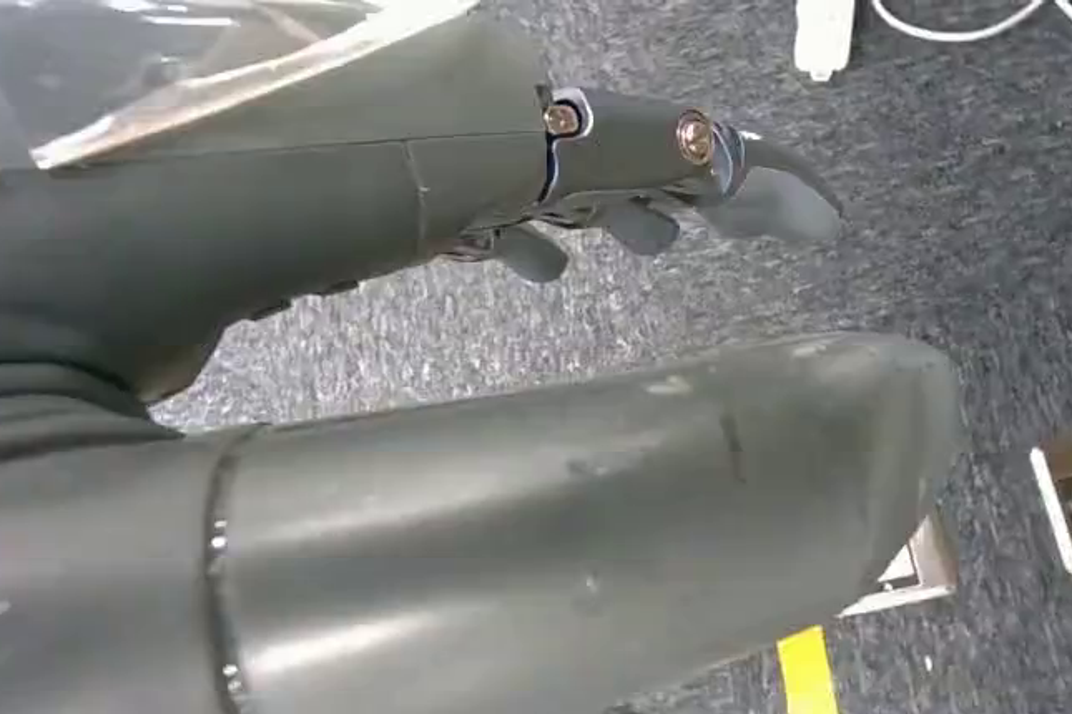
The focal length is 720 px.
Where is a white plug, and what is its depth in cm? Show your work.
Pixel: (835, 50)
Edge pixels: (796, 39), (850, 42)
Size in pixels = √((850 - 796)² + (42 - 39)²) = 54 px
True size ≈ 5.5 cm
Distance from the camera = focal length × true size / size in pixels = 720 × 5.5 / 54 = 73.3 cm
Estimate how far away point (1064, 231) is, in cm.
67.8
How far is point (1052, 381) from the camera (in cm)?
65.9
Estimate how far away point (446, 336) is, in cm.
82.3
